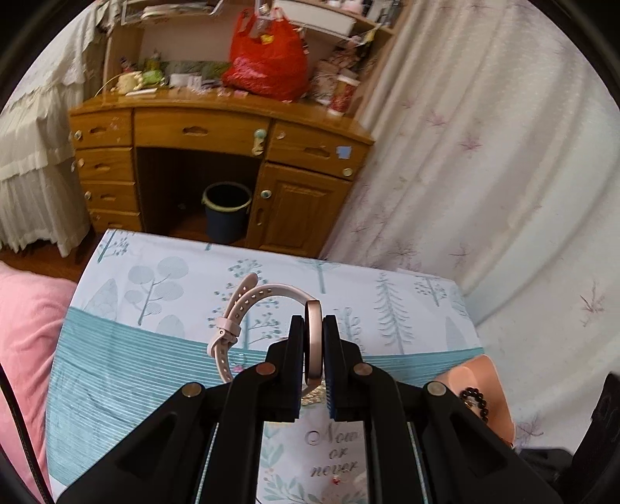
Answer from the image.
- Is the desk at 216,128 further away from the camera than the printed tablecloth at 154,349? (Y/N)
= Y.
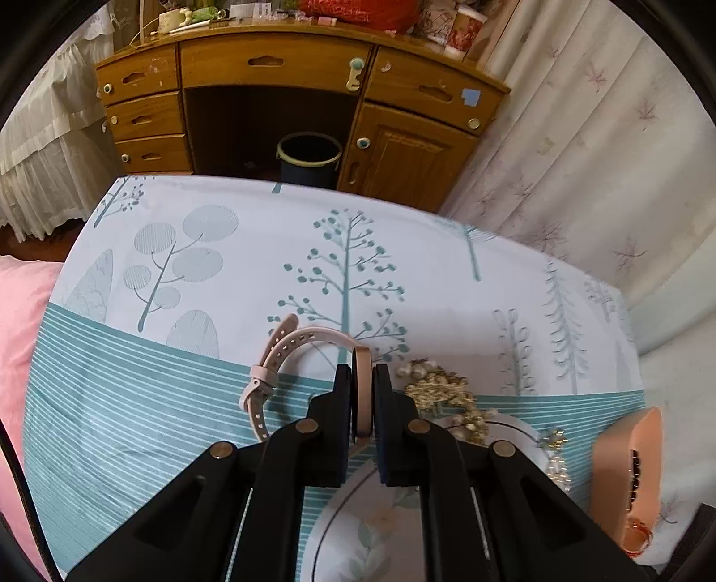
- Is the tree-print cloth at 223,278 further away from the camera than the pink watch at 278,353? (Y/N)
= Y.
